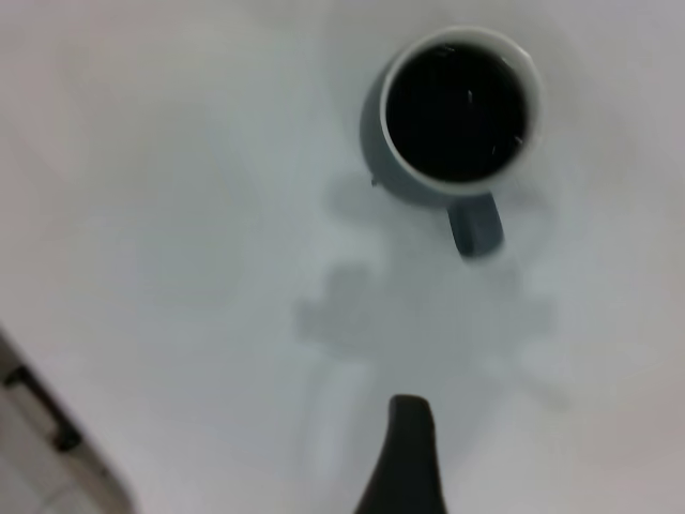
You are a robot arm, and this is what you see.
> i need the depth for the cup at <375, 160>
414 millimeters from the camera.
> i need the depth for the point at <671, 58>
412 millimeters from the camera.
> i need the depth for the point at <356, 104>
412 millimeters from the camera.
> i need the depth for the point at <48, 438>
423 millimeters from the camera.
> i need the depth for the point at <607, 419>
431 millimeters from the camera.
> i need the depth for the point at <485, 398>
428 millimeters from the camera.
